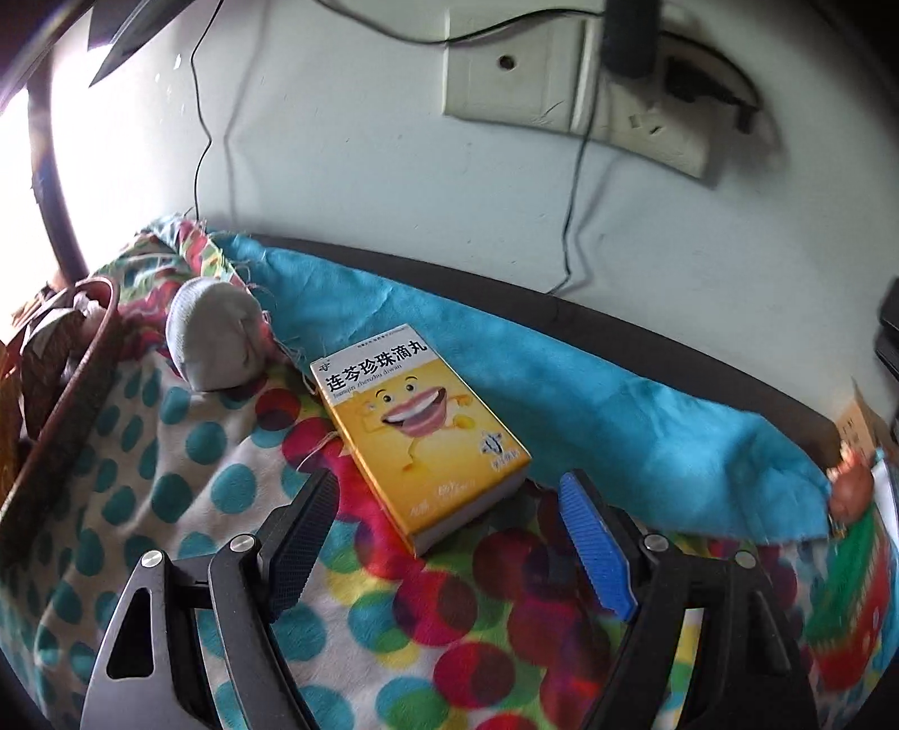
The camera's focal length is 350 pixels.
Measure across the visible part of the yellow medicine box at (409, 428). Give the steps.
Physical size ≈ 5.2 cm
Edge pixels: (356, 465), (470, 388)
Apparent size = √((470 - 356)² + (465 - 388)²) = 138 px
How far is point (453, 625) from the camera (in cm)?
10.0
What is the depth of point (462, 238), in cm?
24.6
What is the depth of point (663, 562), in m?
0.060
